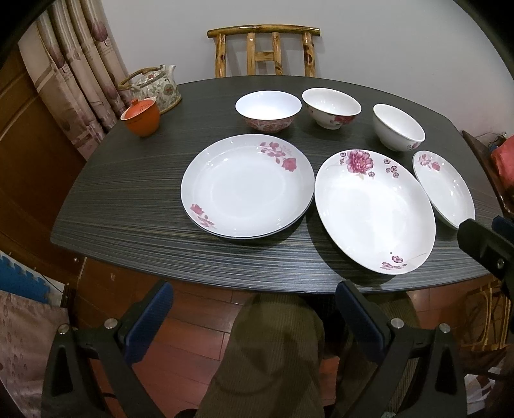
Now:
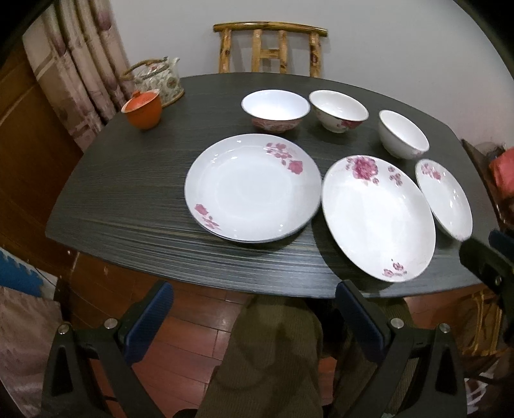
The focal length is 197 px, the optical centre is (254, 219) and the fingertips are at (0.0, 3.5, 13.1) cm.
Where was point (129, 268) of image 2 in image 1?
[131, 268]
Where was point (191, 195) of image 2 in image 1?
[187, 196]
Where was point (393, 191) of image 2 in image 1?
[390, 184]
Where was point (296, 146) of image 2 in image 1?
[289, 144]
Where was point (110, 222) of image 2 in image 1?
[111, 226]
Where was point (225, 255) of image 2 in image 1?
[221, 253]
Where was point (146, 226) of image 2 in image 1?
[145, 227]
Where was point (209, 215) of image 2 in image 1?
[205, 214]
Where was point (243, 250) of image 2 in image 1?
[238, 247]
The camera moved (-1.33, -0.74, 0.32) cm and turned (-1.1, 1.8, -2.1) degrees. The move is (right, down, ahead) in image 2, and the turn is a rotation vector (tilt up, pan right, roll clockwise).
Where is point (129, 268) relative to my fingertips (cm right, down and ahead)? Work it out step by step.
Same point in image 1: (131, 268)
Lens distortion: too large to triangulate
Depth ≈ 20.8 cm
Right of the camera ≈ -15.8 cm
Down from the camera ≈ 6.2 cm
Offset = (right, down, depth) - fingertips = (-15.8, 6.2, 20.8) - (0.0, 3.5, 13.1) = (-15.8, 2.7, 7.7) cm
Would closing now pinch that exact spot? no
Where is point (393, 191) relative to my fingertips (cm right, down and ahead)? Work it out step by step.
Same point in image 1: (390, 184)
Lens distortion: too large to triangulate
Depth ≈ 24.0 cm
Right of the camera ≈ 20.8 cm
Down from the camera ≈ -4.2 cm
Offset = (right, down, depth) - fingertips = (20.8, -4.2, 24.0) - (0.0, 3.5, 13.1) = (20.8, -7.7, 10.9) cm
Would closing now pinch that exact spot? no
